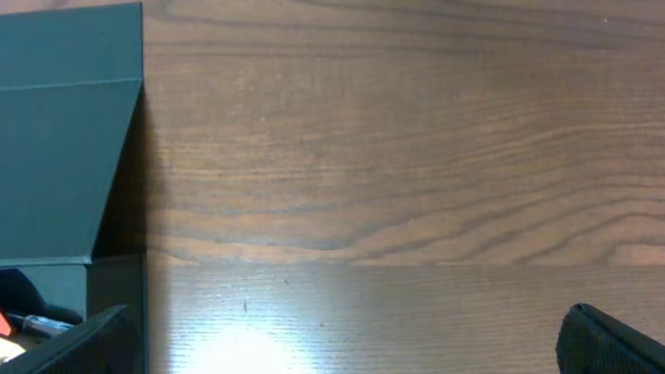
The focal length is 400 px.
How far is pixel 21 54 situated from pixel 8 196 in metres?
0.163

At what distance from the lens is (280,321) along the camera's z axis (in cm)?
36.0

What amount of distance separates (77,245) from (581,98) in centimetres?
43.6

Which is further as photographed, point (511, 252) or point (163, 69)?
point (163, 69)

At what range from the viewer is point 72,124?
36.2 centimetres

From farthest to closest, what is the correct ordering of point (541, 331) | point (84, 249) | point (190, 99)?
point (190, 99), point (541, 331), point (84, 249)

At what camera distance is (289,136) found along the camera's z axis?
0.373 m

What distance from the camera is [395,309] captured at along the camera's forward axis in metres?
0.356

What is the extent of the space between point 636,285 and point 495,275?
0.120 m

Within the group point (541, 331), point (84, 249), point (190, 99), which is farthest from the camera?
point (190, 99)

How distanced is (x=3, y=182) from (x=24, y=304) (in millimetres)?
123

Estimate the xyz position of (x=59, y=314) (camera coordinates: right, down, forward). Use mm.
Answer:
(-257, 120, 369)

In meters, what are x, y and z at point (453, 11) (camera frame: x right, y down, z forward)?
(0.112, -0.162, 0.374)

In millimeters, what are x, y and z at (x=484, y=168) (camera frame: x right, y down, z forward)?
(136, -17, 361)

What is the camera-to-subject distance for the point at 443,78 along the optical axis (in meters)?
0.369

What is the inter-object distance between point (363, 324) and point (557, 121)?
0.824ft

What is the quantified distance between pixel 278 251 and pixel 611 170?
1.002ft

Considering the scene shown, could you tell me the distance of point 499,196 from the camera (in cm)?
35.8

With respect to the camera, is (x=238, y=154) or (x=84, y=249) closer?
(x=84, y=249)

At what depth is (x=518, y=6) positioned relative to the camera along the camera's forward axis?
37.1 centimetres

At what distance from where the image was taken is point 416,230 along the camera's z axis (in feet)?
1.181

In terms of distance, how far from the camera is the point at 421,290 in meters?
0.356
